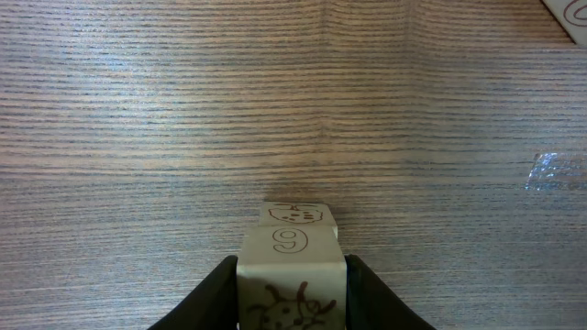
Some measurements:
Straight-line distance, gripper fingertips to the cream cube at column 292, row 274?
1.6cm
